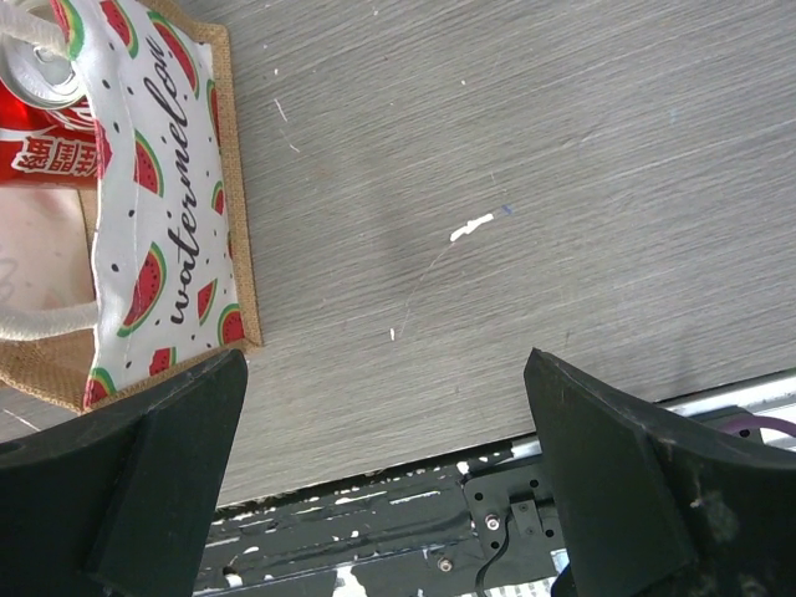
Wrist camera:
From the viewpoint of this photo, the canvas bag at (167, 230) is 0.243 meters away.
The off-center distance of the canvas bag from the gripper centerline is 0.110 meters left.
